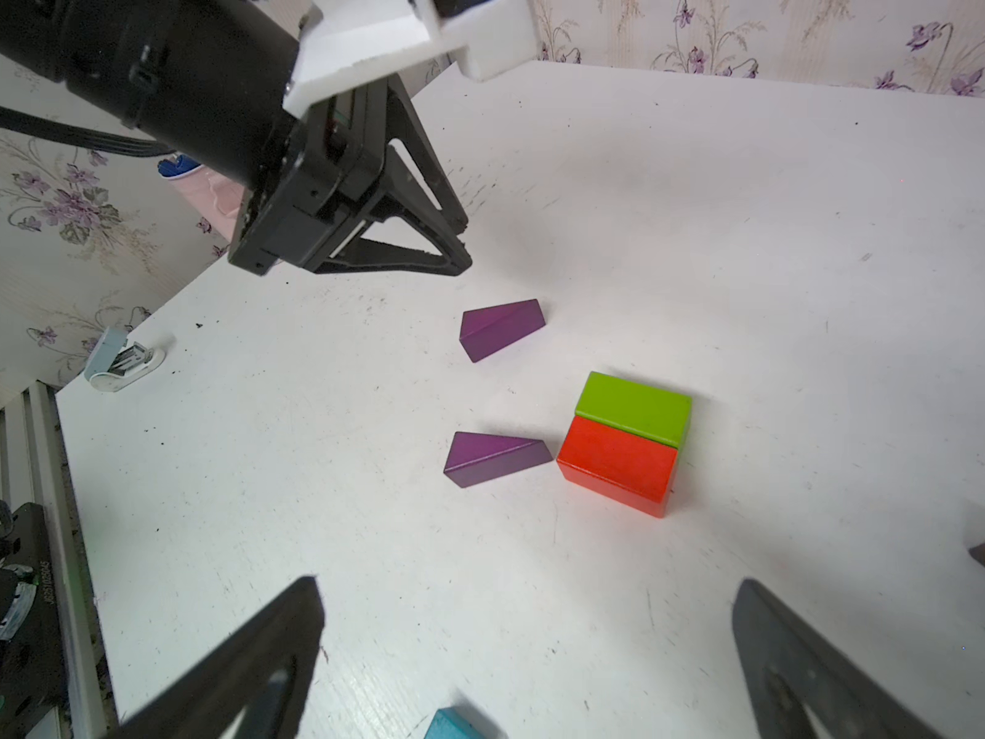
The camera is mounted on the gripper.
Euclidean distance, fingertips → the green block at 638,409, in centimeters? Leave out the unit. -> 15.9
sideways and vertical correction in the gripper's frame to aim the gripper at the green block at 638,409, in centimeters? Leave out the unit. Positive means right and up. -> (6.8, -3.7)
